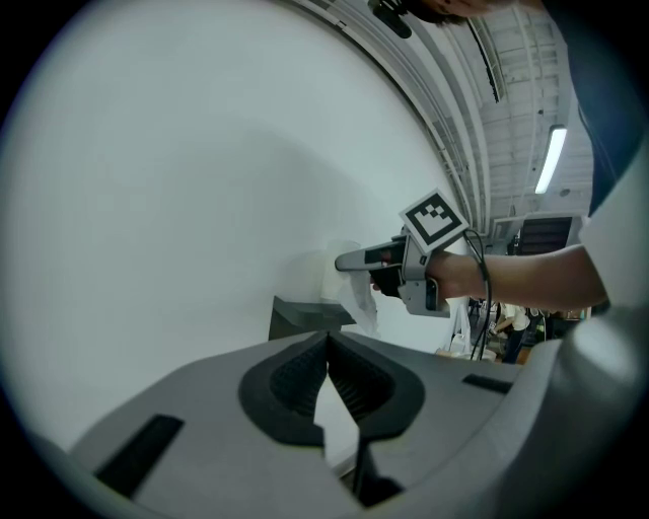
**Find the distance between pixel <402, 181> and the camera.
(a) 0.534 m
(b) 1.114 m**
a

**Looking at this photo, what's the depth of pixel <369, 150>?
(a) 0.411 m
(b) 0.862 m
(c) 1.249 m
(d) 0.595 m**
a

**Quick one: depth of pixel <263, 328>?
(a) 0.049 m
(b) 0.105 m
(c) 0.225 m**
c

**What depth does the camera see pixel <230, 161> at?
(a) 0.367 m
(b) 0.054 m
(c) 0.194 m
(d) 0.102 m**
c

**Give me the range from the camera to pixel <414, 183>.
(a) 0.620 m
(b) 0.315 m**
a

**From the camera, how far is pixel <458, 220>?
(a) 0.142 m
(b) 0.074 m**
a

